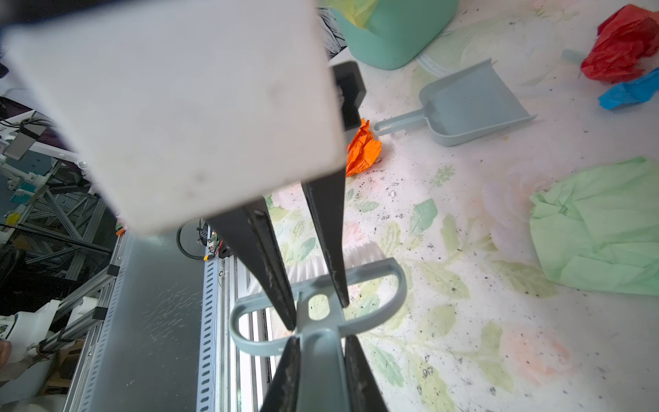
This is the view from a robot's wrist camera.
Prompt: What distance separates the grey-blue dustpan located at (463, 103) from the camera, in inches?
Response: The distance from the camera to the grey-blue dustpan located at (463, 103) is 14 inches.

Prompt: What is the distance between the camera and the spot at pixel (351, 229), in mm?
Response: Measured from the camera, the spot at pixel (351, 229) is 349 millimeters away.

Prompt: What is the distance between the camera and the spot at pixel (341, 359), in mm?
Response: Relative to the camera, the spot at pixel (341, 359) sits at a depth of 77 millimeters.

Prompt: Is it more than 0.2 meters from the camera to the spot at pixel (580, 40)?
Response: Yes.

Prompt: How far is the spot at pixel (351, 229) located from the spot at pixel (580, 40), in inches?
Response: Between the spot at pixel (351, 229) and the spot at pixel (580, 40), the distance is 15 inches.

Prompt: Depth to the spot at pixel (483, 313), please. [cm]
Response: From the lens, the spot at pixel (483, 313) is about 23 centimeters away.

